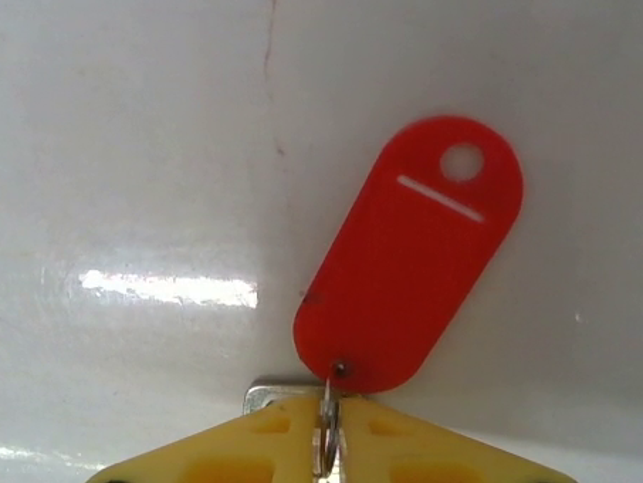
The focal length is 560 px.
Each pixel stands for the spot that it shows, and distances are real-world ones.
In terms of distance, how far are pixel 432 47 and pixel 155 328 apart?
0.215ft

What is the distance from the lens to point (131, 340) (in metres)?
0.10

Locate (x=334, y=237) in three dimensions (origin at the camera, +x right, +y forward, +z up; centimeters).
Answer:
(0.2, 8.7, 0.1)

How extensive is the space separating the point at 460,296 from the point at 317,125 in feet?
0.11

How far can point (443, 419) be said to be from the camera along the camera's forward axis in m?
0.10

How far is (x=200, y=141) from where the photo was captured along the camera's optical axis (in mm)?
85

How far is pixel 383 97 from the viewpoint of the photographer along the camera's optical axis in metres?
0.08

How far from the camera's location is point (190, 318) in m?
0.10

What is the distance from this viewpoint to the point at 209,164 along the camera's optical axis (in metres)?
0.09

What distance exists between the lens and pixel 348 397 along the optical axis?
95 millimetres

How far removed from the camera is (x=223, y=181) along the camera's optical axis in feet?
0.28

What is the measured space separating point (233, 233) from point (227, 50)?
2.8 centimetres

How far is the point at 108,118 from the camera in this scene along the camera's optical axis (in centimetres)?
8.6

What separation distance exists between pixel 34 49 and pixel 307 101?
43mm

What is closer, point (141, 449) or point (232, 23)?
point (232, 23)

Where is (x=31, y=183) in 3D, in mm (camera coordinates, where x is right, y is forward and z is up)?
(-48, 92, 10)

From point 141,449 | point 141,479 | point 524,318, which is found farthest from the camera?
point 141,449

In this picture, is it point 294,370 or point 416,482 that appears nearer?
point 416,482

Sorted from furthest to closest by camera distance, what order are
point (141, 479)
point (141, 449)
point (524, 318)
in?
point (141, 449)
point (524, 318)
point (141, 479)

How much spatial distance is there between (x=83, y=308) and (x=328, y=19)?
66 millimetres

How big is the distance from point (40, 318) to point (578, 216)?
0.09 meters

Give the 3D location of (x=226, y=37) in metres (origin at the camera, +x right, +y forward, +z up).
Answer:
(-0.014, 0.079, 0.029)

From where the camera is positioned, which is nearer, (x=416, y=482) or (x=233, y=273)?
(x=416, y=482)
